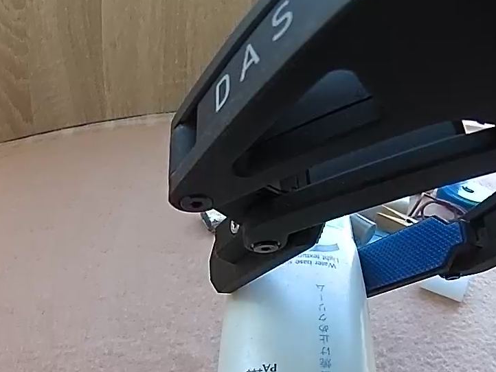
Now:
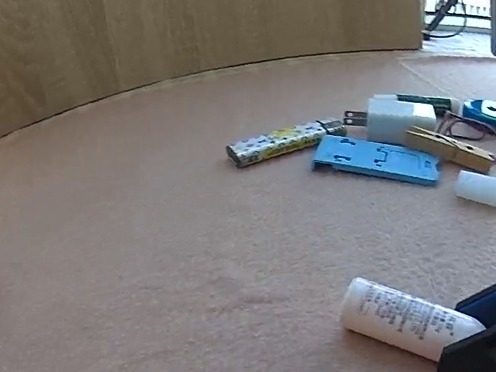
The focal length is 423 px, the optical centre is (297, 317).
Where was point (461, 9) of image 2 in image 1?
hidden
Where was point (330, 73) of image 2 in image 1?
hidden
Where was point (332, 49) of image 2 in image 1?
hidden
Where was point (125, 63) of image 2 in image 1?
[114, 90]
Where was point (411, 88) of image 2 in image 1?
hidden
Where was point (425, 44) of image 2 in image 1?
hidden
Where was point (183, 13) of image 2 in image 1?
[178, 47]
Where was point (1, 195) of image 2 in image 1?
out of view
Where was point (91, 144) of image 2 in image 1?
[70, 177]
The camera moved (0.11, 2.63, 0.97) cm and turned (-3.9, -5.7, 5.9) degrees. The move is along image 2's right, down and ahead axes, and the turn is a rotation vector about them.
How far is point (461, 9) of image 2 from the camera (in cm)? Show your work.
Same point in image 1: hidden, so can't triangulate
Depth by eye ≈ 55.1 cm
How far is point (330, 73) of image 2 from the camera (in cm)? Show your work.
Same point in image 1: hidden, so can't triangulate
Depth by eye ≈ 38.2 cm
